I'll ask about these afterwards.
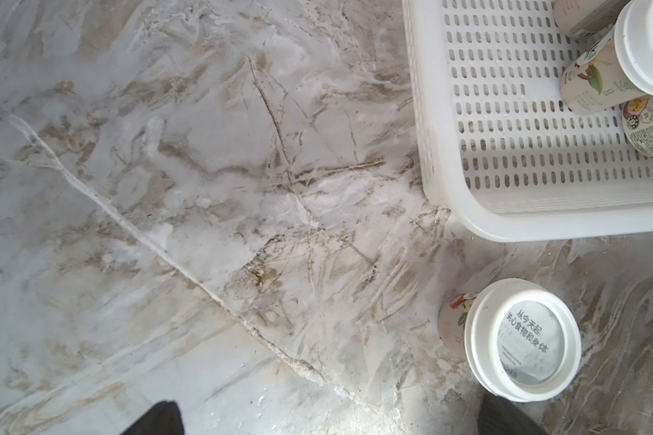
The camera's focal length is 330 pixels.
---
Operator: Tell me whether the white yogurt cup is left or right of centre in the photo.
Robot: Right
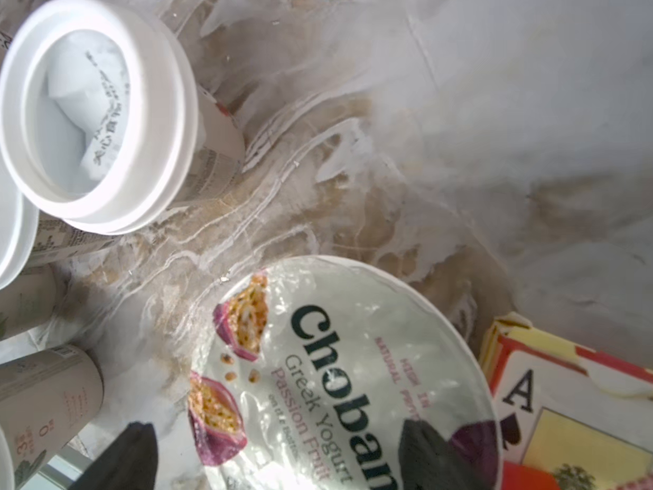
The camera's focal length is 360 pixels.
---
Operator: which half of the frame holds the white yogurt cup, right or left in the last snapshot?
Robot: Left
